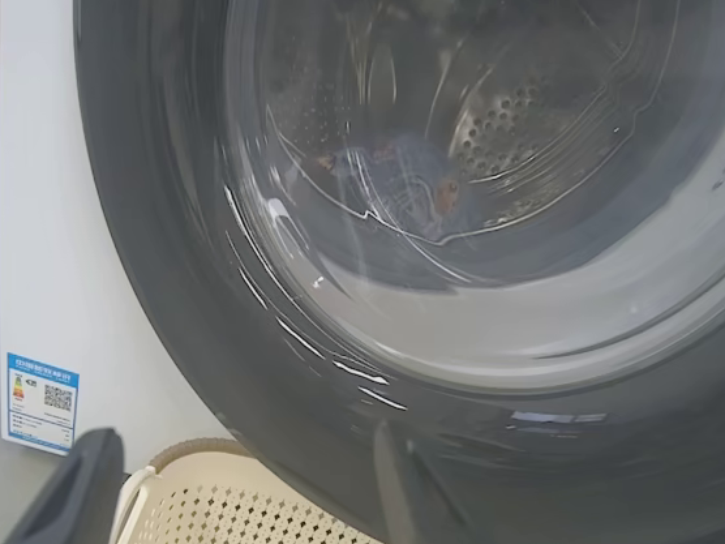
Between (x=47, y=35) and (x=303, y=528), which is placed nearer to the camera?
(x=47, y=35)

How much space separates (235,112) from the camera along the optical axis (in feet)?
1.362

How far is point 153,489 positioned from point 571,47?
0.420 meters

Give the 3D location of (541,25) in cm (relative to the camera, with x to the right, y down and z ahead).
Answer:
(10.7, -14.9, 41.9)

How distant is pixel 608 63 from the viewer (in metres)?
0.425

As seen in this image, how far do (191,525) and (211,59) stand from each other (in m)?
0.384

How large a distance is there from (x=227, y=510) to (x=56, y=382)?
0.189m

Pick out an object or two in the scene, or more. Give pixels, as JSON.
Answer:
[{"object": "light blue printed clothes", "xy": [406, 170]}, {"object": "perforated steel drum", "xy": [517, 121]}]

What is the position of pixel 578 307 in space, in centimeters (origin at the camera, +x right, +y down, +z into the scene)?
(15.6, 2.8, 49.2)

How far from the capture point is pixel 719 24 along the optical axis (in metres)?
0.412

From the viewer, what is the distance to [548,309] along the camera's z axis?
499 millimetres

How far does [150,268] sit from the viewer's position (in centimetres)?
42.6

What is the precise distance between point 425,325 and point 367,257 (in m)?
0.072

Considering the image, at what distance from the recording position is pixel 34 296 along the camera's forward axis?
477 mm

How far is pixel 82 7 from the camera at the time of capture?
0.354 m

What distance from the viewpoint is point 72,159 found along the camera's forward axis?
1.387ft
